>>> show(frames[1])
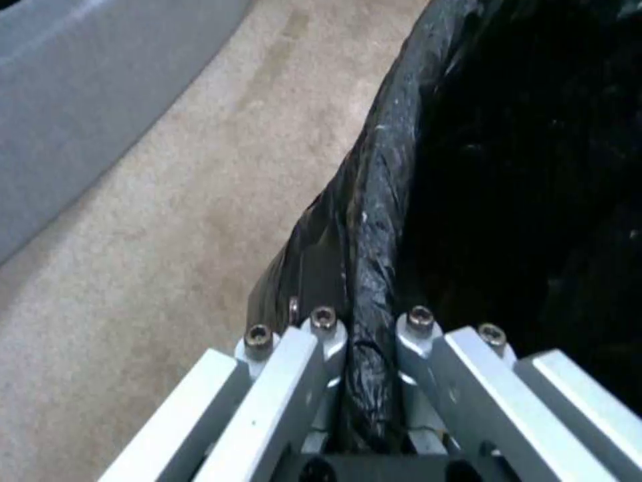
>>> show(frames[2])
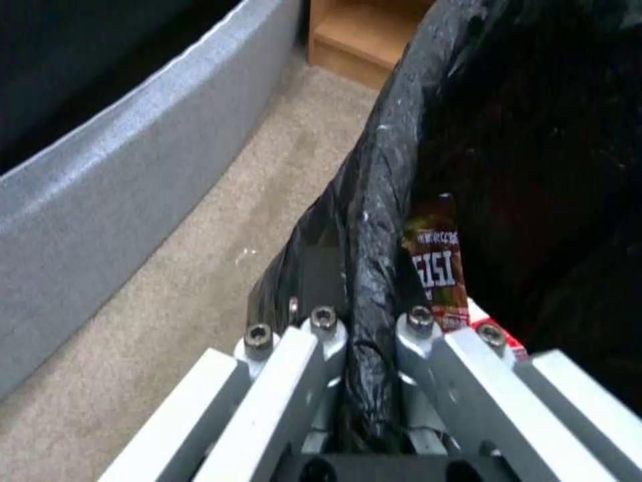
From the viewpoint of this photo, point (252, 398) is 71mm away.
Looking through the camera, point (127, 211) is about 436mm away.
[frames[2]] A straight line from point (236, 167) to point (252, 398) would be 588mm long.
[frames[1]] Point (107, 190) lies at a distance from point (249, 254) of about 227mm.
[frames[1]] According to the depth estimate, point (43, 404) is 356mm from the camera.
